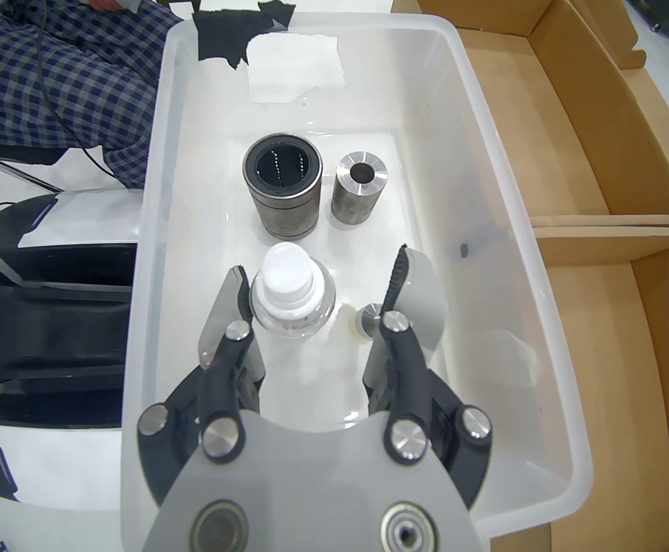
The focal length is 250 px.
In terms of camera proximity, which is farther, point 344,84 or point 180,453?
point 344,84

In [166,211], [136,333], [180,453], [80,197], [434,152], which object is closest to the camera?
[180,453]

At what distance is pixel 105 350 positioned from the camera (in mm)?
460

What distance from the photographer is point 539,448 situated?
11.2 cm

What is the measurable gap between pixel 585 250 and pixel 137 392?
0.30 metres

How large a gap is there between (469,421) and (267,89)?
236mm

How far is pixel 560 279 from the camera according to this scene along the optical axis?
0.716ft

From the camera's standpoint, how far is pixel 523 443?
122 mm

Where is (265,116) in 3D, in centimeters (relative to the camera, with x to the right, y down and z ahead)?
(-5.1, -13.1, 21.5)

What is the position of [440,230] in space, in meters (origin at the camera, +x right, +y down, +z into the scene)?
(0.091, -0.028, 0.193)

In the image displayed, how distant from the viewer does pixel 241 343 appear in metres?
0.08

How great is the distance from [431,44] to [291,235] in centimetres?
17.2

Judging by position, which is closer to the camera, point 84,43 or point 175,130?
point 175,130

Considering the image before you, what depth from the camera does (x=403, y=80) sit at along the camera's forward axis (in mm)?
193

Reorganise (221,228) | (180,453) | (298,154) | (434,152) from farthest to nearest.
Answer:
(221,228)
(434,152)
(298,154)
(180,453)

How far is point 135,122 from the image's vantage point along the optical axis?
38.1 centimetres

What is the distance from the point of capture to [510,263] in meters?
0.13

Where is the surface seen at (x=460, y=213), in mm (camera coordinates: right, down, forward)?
(93, -36, 167)

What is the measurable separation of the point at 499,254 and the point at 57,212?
0.70 meters

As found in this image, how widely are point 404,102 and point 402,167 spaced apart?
55 millimetres

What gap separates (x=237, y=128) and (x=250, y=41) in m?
0.08

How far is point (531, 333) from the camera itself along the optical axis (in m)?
0.12
